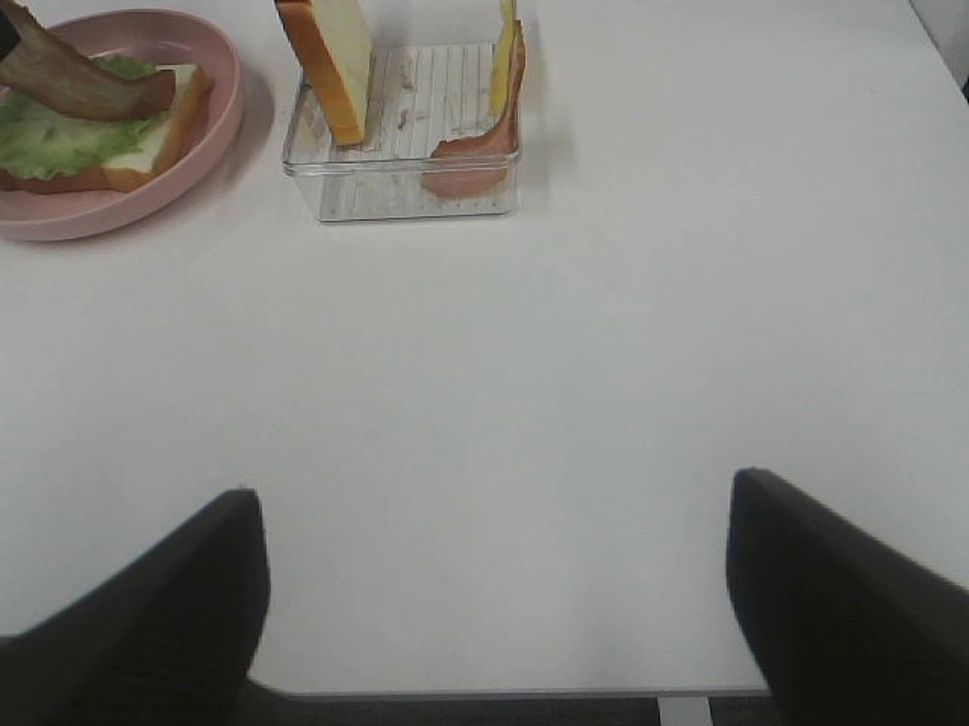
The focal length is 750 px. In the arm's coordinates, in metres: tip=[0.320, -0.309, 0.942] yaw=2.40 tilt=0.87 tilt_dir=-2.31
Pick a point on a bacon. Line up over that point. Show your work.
Bacon: pixel (46, 68)
Spot straight below the gripper: (476, 668)
Gap right in the picture: about -0.244 m
Gap up in the picture: about 0.317 m
Picture right, in the arm's axes = (cos(yaw), sin(yaw)) = (cos(2.40), sin(2.40)) = (-0.737, 0.675)
Picture up, in the arm's axes = (-sin(yaw), cos(yaw)) = (-0.675, -0.737)
Move = gap right * picture right + gap up * picture up = -0.244 * (-0.737, 0.675) + 0.317 * (-0.675, -0.737) = (-0.034, -0.398) m
Target = tip + move = (0.320, -0.309) + (-0.034, -0.398) = (0.286, -0.707) m
Distance to move = sqrt((-0.034)^2 + (-0.398)^2) = 0.399 m
Lined up before moving (within 0.02 m)? 0.399 >= 0.02, so no
